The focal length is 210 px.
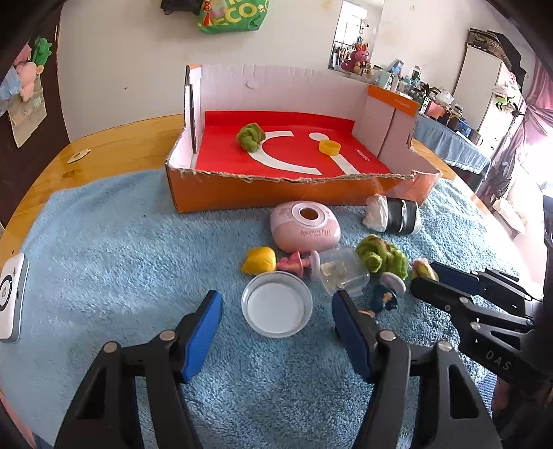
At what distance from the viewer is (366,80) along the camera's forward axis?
93.9cm

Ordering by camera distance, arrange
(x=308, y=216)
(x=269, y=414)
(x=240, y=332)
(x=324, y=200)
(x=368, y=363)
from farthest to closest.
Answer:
(x=324, y=200), (x=308, y=216), (x=240, y=332), (x=269, y=414), (x=368, y=363)

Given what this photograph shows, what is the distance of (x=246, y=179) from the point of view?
13.7cm

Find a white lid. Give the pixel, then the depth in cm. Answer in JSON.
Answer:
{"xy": [276, 312], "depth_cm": 11.9}

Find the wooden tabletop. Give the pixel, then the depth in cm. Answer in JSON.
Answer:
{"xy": [114, 145], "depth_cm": 26.1}

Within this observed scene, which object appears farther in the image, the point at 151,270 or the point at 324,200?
the point at 324,200

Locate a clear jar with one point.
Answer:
(340, 272)

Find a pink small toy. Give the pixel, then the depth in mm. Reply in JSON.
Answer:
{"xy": [292, 264], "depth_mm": 133}

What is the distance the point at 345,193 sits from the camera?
0.565 feet

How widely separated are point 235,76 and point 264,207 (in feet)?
0.745

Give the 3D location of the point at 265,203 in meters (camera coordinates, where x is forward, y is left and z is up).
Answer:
(0.169, 0.009, 0.029)

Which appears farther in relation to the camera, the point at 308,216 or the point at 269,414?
the point at 308,216

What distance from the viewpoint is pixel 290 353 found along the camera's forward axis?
0.358ft

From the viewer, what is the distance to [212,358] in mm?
101

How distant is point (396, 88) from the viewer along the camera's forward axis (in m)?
0.906

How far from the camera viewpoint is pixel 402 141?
0.776 ft

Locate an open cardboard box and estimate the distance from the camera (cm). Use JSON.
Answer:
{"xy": [276, 197], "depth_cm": 16.1}

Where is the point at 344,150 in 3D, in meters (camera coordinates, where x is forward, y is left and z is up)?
(0.285, -0.100, 0.133)

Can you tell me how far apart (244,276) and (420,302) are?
13.9 centimetres

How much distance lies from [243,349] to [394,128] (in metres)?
0.327

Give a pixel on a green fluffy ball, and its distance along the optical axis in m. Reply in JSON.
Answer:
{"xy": [250, 137], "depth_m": 0.236}

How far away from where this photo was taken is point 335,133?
324 mm

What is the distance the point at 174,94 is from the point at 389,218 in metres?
1.305
